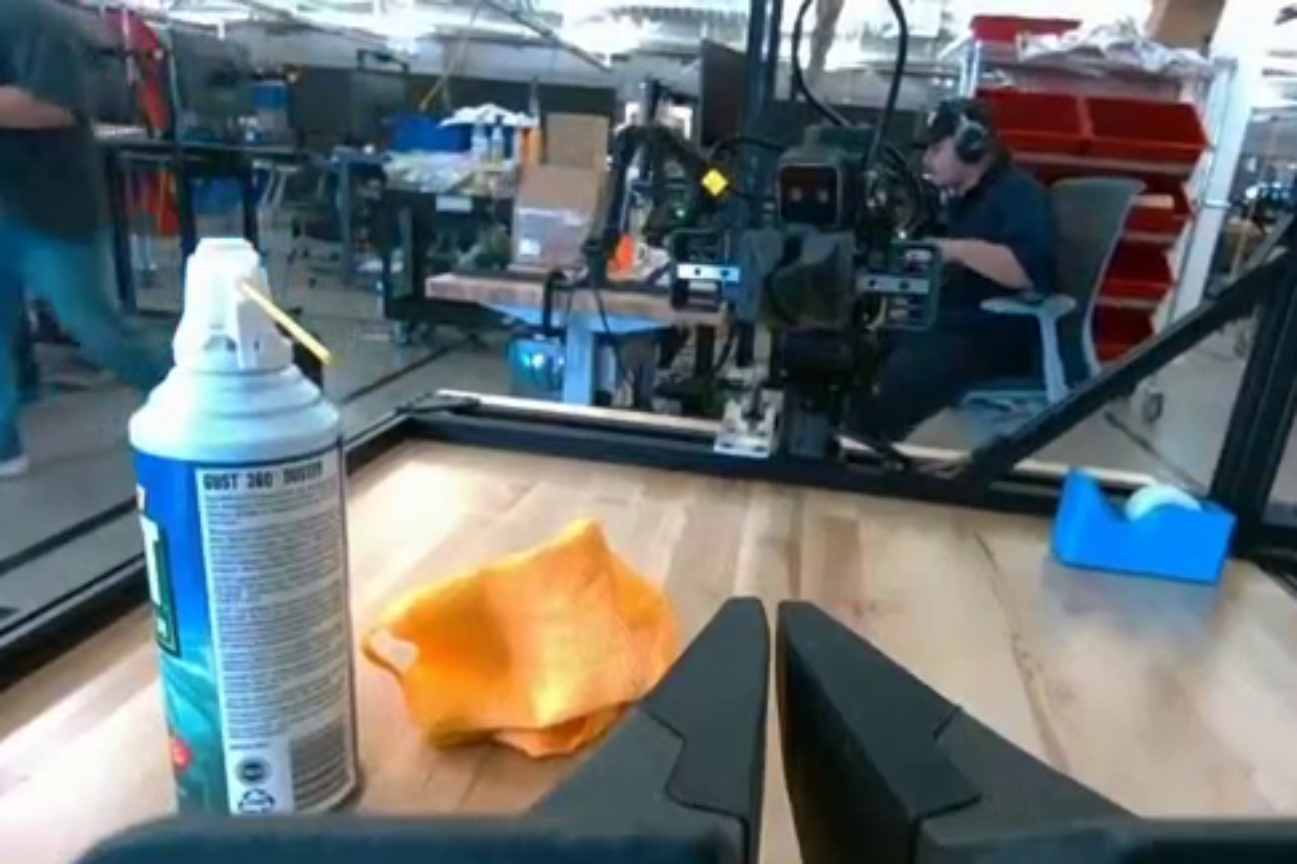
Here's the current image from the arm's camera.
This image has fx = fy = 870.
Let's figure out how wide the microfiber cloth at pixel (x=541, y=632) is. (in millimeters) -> 92 mm
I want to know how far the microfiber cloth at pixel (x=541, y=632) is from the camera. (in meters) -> 0.385 m
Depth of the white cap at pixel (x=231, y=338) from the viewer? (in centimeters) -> 27.1 cm
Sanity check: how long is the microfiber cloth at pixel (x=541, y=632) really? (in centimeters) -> 12.9 cm
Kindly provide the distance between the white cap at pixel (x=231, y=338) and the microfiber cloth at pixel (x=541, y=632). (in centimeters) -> 17.7 cm
